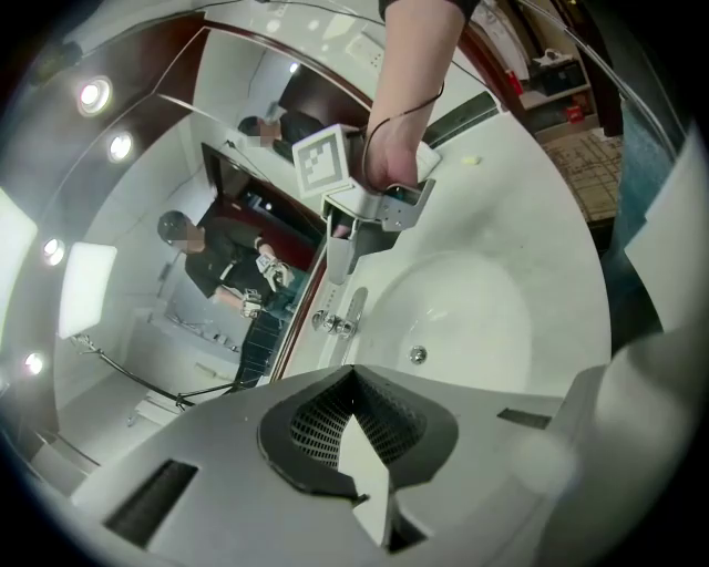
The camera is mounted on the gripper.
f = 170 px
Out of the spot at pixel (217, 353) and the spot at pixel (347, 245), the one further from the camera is the spot at pixel (217, 353).
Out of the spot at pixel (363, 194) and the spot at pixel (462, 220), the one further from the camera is the spot at pixel (462, 220).
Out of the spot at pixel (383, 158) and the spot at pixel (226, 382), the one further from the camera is the spot at pixel (226, 382).
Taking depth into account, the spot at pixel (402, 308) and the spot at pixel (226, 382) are 77.6 inches apart.
